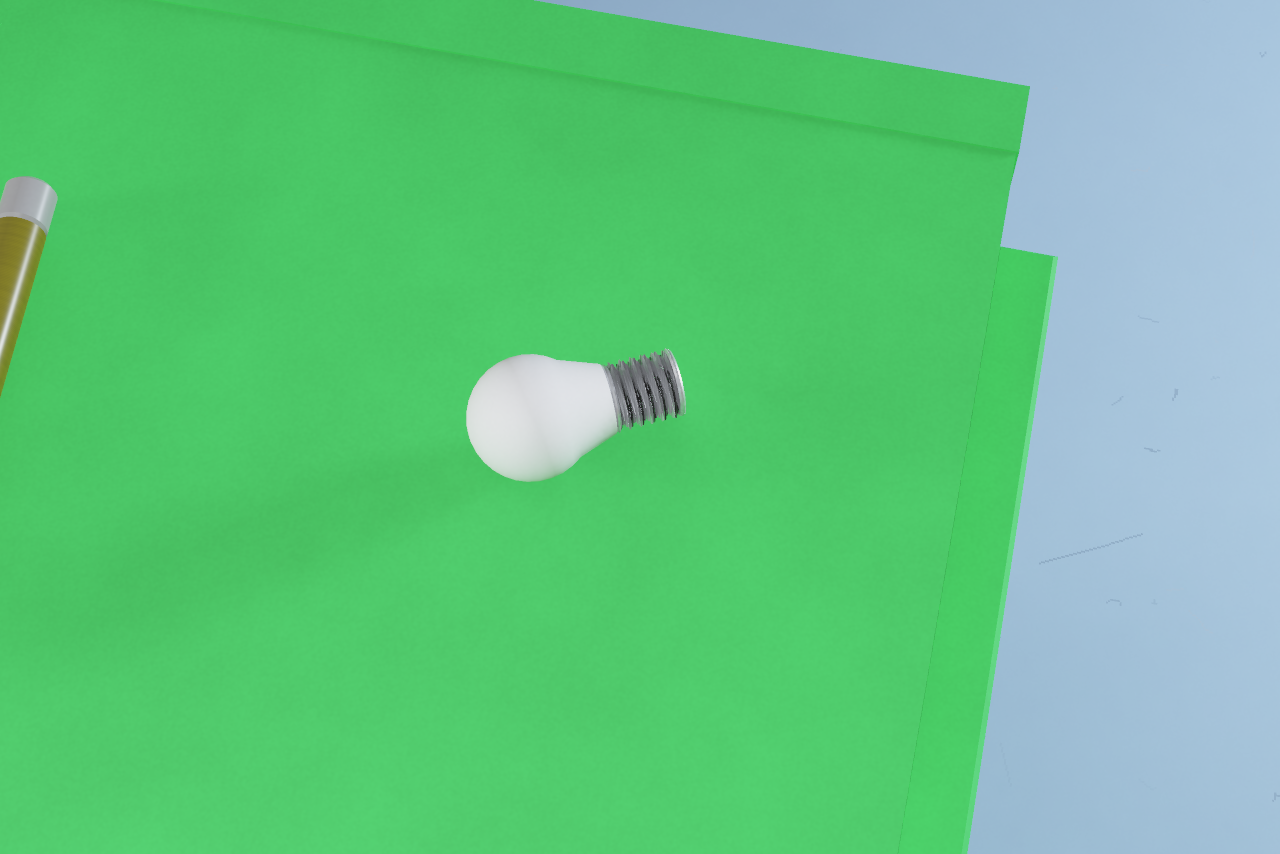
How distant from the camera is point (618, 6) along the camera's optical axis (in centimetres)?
94.7

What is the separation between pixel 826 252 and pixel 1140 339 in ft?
1.683

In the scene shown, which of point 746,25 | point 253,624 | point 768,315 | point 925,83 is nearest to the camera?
point 253,624

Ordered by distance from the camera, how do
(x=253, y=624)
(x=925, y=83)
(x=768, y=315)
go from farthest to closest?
1. (x=925, y=83)
2. (x=768, y=315)
3. (x=253, y=624)

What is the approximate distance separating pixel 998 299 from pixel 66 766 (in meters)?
0.186

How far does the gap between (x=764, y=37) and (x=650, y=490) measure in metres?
0.617

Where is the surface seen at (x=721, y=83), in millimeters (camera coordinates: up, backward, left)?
(65, -394, -15)

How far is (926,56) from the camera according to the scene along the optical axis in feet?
3.059

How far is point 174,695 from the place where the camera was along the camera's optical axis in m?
0.333

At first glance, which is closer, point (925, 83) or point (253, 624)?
point (253, 624)

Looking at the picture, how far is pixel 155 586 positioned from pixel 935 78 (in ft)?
0.561

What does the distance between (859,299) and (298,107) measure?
0.365 feet

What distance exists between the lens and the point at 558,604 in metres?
0.341

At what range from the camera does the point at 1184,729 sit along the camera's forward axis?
2.542 feet

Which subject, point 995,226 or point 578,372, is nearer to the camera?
point 578,372

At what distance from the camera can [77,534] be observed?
34.8 centimetres

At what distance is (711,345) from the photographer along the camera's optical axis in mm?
366

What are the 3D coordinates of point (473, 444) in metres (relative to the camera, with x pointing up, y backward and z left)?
(-0.003, -0.344, 0.027)

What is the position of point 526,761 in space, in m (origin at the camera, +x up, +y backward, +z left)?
(-0.052, -0.328, 0.018)

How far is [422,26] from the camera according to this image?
0.401m

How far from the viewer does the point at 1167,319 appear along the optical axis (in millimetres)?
864

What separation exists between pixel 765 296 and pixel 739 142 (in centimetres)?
3.4
